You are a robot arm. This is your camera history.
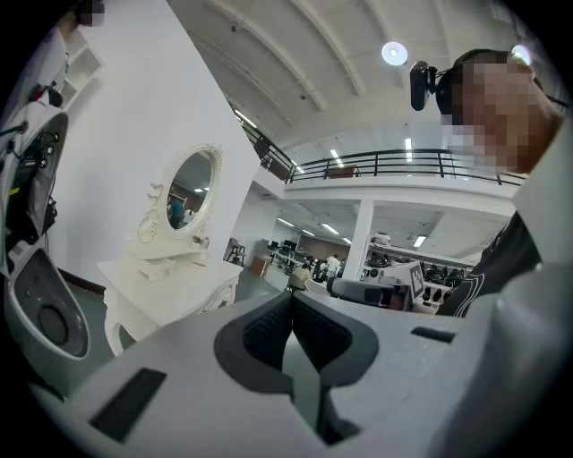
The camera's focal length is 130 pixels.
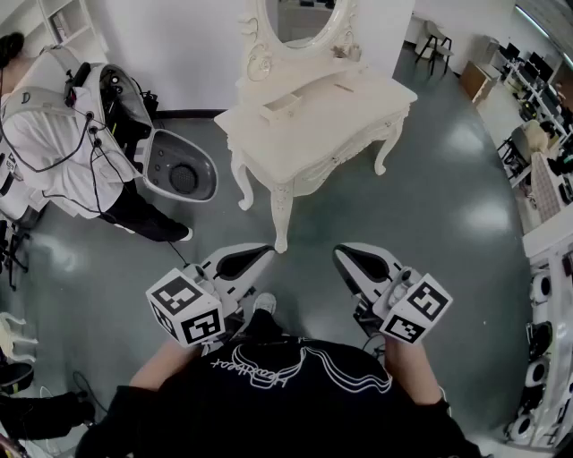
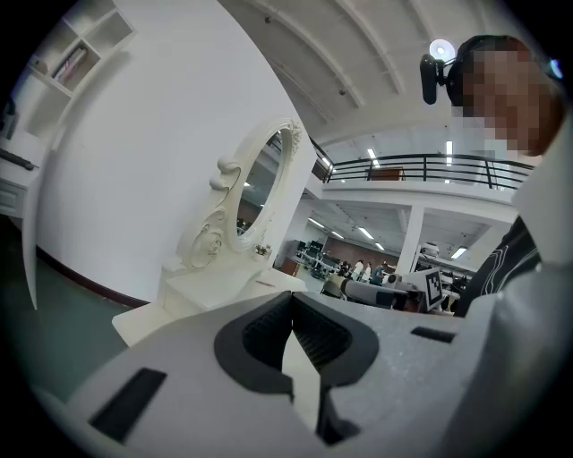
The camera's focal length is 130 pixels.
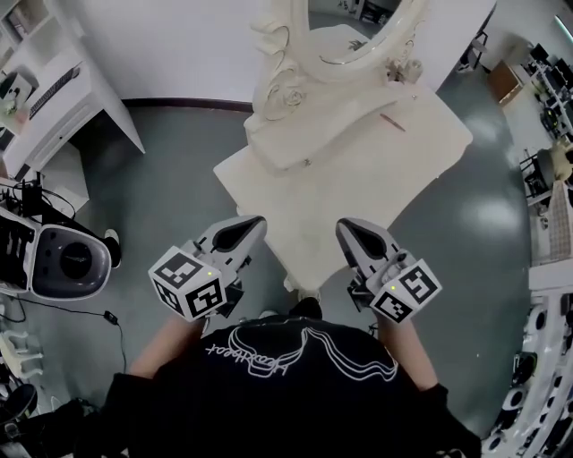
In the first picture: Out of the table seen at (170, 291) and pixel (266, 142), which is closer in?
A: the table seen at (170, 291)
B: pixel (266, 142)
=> A: the table seen at (170, 291)
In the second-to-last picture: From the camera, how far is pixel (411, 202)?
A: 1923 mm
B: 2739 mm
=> A: 1923 mm
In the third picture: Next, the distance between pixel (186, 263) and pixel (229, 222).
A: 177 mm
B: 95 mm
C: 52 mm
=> A: 177 mm
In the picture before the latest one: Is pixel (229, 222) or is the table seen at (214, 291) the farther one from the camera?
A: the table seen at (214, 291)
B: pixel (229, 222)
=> B: pixel (229, 222)
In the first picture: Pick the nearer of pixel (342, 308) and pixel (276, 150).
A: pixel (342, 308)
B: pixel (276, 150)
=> A: pixel (342, 308)
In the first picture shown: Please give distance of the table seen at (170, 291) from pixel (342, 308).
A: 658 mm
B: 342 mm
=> A: 658 mm
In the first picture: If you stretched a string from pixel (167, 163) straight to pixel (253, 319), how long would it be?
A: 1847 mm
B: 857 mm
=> B: 857 mm
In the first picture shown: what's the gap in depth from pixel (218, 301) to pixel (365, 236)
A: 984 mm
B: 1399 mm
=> B: 1399 mm
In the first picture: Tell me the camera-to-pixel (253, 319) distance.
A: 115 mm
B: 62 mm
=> B: 62 mm
